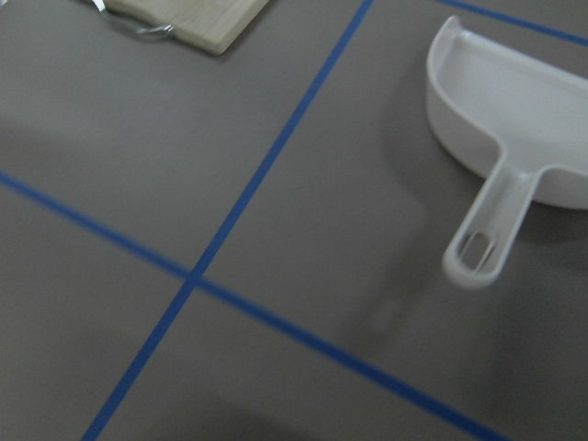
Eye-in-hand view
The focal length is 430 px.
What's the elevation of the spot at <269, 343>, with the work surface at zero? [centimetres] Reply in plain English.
Its height is 0.0 centimetres.
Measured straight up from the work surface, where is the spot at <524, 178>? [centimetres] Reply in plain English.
It's 1.7 centimetres up.
